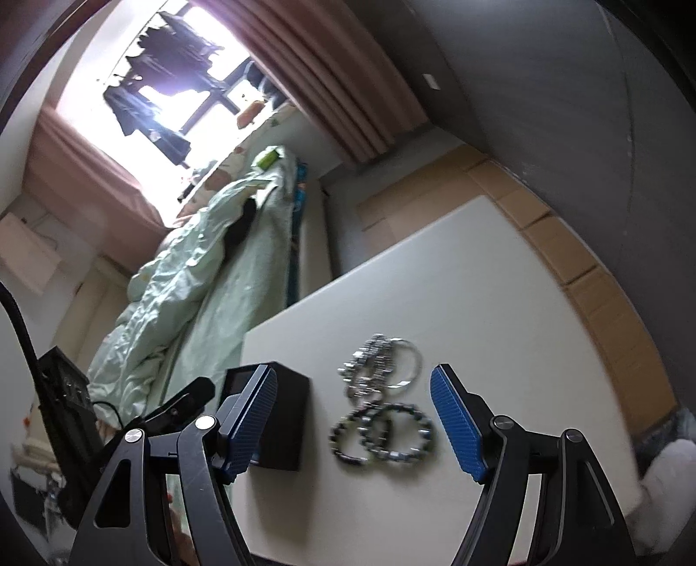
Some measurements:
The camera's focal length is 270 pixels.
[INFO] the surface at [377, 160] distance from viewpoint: 150.1 cm.
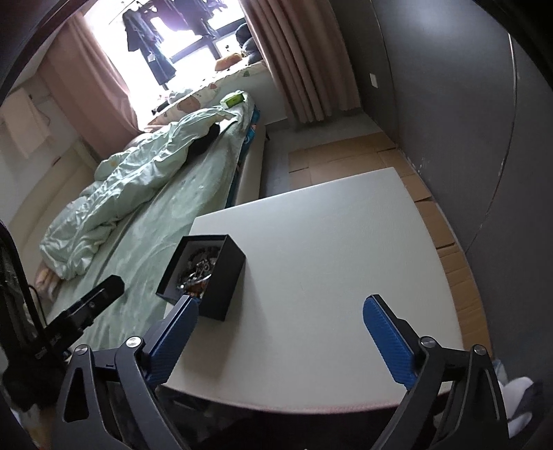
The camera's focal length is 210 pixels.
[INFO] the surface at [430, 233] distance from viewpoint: 66.8 cm.
